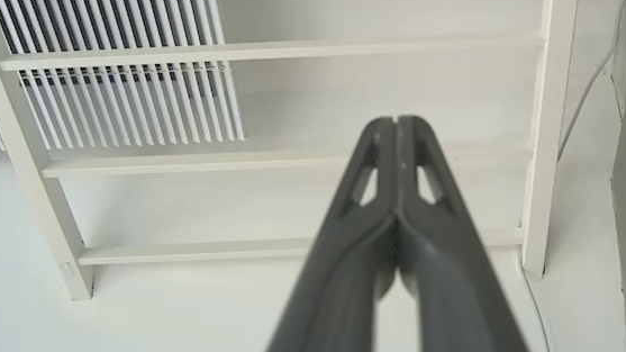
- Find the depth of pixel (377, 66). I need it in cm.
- approximately 105.7 cm
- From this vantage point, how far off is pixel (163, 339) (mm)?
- approximately 1102 mm
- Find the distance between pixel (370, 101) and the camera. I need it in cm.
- approximately 110.1 cm
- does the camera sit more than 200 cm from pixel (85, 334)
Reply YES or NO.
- NO
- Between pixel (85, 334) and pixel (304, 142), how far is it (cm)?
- approximately 53.4 cm
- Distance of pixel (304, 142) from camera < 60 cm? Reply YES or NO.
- NO
